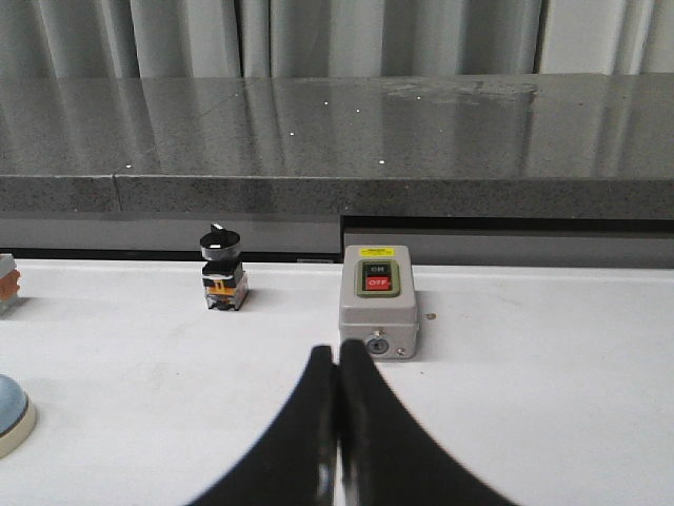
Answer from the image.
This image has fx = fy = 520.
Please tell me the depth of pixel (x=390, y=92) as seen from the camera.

Approx. 89.9 cm

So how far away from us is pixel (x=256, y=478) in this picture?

Approx. 6.6 cm

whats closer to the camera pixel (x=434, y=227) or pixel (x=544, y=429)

Pixel (x=544, y=429)

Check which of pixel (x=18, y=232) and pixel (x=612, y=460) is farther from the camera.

Pixel (x=18, y=232)

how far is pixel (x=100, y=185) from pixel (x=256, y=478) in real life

Approx. 50.5 cm

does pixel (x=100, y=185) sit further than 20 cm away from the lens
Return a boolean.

True

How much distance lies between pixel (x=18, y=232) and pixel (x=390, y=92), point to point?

Approx. 60.4 cm

